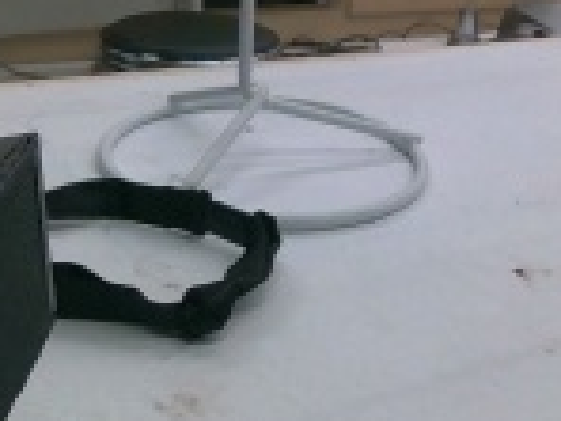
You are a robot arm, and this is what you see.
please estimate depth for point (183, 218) 28.3 centimetres.
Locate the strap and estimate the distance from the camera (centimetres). (168, 256), 27.2 centimetres
